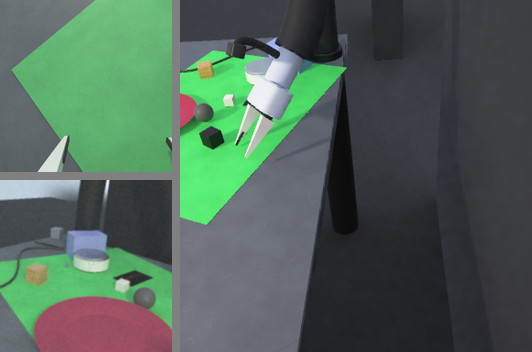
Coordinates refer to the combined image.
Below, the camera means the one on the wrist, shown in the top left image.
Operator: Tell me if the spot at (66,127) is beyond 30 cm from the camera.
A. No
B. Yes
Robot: A
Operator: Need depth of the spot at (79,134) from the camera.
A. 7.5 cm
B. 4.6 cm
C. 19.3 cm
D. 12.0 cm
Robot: C
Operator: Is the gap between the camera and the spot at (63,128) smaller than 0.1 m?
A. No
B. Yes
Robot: A
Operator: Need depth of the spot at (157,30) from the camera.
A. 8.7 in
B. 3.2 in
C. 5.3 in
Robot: A
